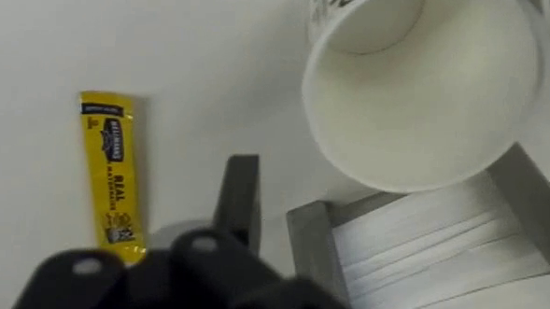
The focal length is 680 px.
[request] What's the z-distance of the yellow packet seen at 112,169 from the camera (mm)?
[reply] 368 mm from the camera.
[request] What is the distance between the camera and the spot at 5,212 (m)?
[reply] It's about 0.384 m away.
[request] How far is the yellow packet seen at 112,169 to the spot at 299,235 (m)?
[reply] ~0.107 m
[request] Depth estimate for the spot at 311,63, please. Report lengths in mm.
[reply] 231 mm or so.
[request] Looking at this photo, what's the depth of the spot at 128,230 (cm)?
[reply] About 39.1 cm.
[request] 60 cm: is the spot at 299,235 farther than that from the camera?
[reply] no
